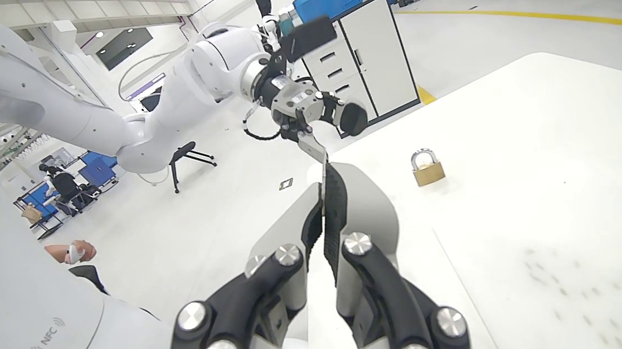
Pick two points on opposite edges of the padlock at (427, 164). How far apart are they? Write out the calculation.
Actual size ≈ 4.1 cm
Edge pixels: (412, 171), (438, 161)
Size in the image = √((438 - 412)² + (171 - 161)²) = 28 px
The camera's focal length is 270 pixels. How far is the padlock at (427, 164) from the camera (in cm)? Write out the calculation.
Distance from the camera = focal length × actual size / size in the image = 270 × 4.1 / 28 = 39.5 cm
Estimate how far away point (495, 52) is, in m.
2.09
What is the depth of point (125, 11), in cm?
525.1
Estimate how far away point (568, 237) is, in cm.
26.6
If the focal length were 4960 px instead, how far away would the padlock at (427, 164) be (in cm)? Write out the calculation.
Distance from the camera = focal length × actual size / size in the image = 4960 × 4.1 / 28 = 726.3 cm
